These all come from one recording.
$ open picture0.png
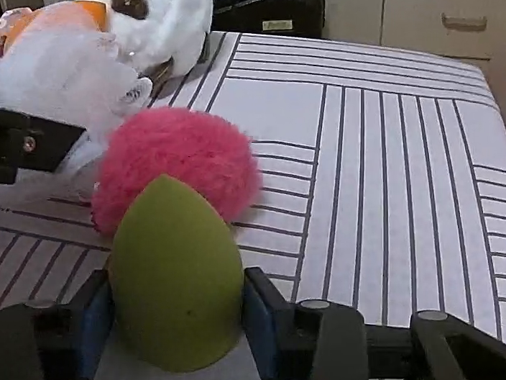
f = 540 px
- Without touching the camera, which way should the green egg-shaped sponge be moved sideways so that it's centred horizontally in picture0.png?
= right
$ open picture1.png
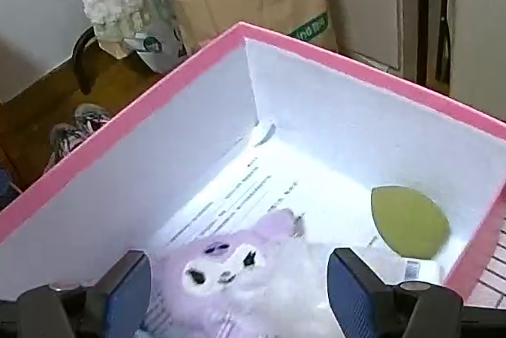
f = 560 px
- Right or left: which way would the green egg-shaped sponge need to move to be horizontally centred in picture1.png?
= left
